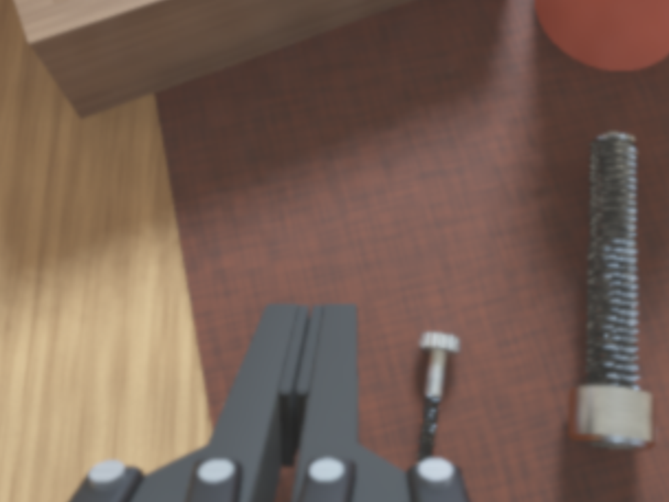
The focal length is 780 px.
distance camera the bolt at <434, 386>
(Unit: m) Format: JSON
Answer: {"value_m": 0.178}
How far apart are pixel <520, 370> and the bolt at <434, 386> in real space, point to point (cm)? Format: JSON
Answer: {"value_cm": 2.3}
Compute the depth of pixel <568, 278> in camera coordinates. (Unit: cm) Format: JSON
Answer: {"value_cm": 19.2}
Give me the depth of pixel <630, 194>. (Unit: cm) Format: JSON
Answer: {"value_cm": 18.5}
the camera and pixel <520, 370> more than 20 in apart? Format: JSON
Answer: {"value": false}
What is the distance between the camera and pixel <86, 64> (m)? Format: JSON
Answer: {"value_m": 0.185}
